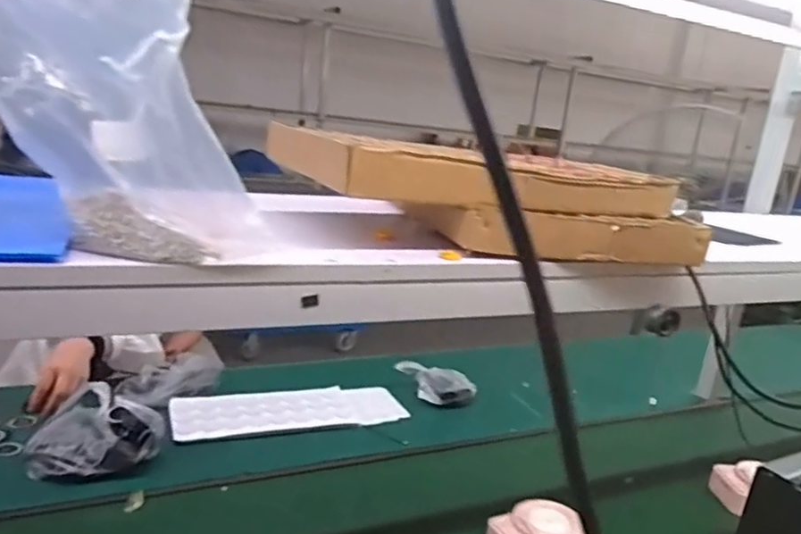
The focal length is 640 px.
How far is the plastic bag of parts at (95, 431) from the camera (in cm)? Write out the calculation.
Edge pixels: (23, 453), (166, 421)
Physical size ≈ 23.2 cm
Apparent size = √((166 - 23)² + (453 - 421)²) = 147 px
Distance = focal length × physical size / apparent size = 640 × 23.2 / 147 = 101.0 cm
